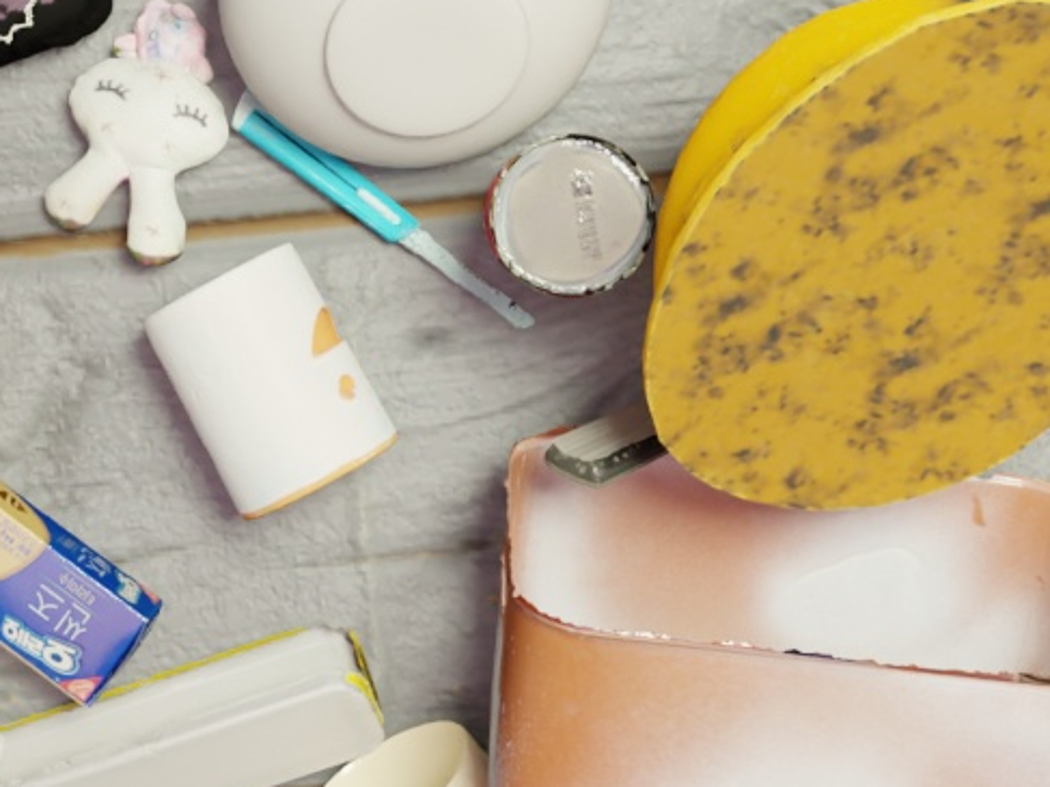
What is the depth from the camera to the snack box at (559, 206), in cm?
88.1
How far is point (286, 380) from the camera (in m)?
0.878
